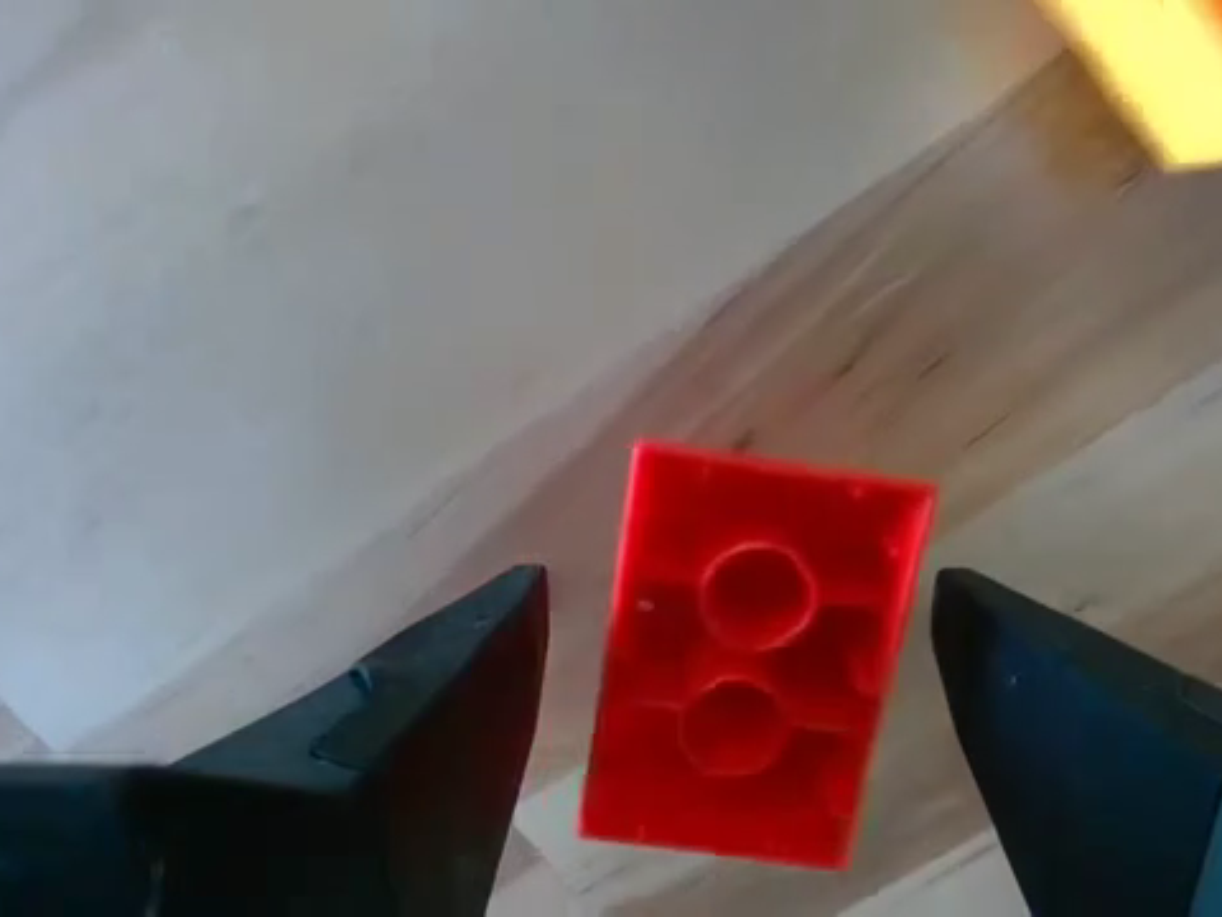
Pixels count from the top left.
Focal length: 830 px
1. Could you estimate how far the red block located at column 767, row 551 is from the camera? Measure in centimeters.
~9.1 cm
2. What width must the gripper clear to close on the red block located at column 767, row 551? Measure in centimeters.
~3.2 cm
